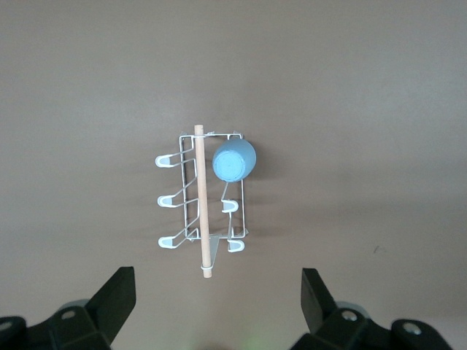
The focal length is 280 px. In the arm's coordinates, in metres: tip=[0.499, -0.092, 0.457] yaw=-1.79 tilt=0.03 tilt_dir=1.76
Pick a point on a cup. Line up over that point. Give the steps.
Cup: pixel (233, 161)
Spot straight below the gripper: (237, 185)
Error right in the image ≈ -0.001 m
Error up in the image ≈ 0.059 m
Image right, in the arm's axes = (cos(yaw), sin(yaw)) = (cos(-1.79), sin(-1.79)) = (-0.217, -0.976)
Image up, in the arm's axes = (-sin(yaw), cos(yaw)) = (0.976, -0.217)
Move = error right · image right + error up · image up = -0.001 · (-0.217, -0.976) + 0.059 · (0.976, -0.217) = (0.058, -0.012) m
Goal = tip + move = (0.499, -0.092) + (0.058, -0.012) = (0.557, -0.104) m
Length of the move = √(0.058² + (-0.012)²) = 0.059 m
Lined up to begin with (within 0.02 m)? 0.059 ≥ 0.02, so no
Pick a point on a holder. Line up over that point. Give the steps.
Holder: pixel (203, 213)
Spot straight below the gripper: (237, 185)
Error right in the image ≈ -0.050 m
Error up in the image ≈ -0.021 m
Image right, in the arm's axes = (cos(yaw), sin(yaw)) = (cos(-1.79), sin(-1.79)) = (-0.217, -0.976)
Image up, in the arm's axes = (-sin(yaw), cos(yaw)) = (0.976, -0.217)
Move = error right · image right + error up · image up = -0.050 · (-0.217, -0.976) + (-0.021) · (0.976, -0.217) = (-0.010, 0.053) m
Goal = tip + move = (0.499, -0.092) + (-0.010, 0.053) = (0.489, -0.039) m
Length of the move = √((-0.010)² + 0.053²) = 0.054 m
Lined up to begin with (within 0.02 m)? 0.054 ≥ 0.02, so no
